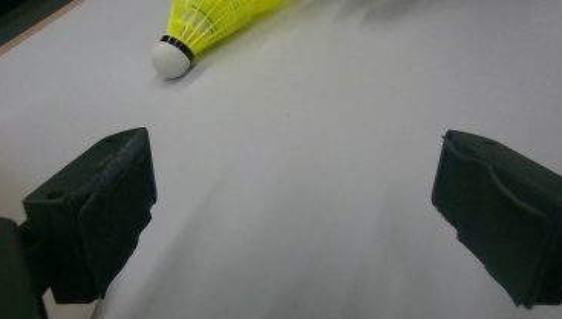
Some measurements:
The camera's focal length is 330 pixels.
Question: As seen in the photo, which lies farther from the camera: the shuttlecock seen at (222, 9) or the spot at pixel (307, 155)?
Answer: the shuttlecock seen at (222, 9)

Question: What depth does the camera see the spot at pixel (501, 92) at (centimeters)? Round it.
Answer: 17 centimeters

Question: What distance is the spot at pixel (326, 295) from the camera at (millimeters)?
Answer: 123 millimeters

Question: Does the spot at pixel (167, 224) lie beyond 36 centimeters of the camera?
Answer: nope

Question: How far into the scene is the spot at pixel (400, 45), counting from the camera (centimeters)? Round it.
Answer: 22 centimeters

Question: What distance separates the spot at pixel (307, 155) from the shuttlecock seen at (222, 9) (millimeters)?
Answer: 148 millimeters

